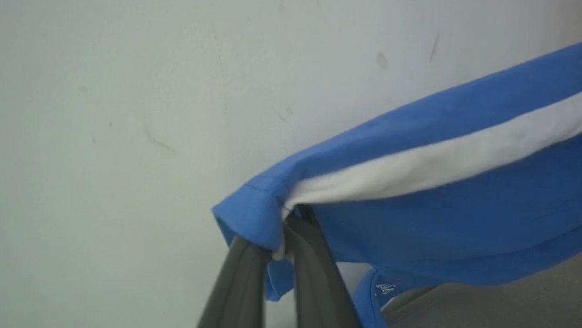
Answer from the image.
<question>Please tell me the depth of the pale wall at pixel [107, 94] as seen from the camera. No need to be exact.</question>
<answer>0.15 m.</answer>
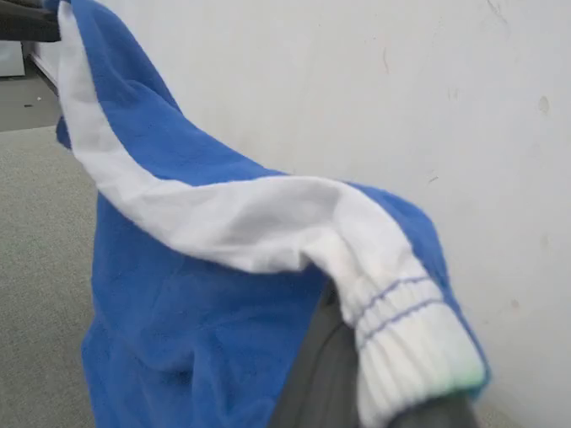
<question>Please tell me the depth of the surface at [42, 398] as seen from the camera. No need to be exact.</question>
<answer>0.33 m.</answer>
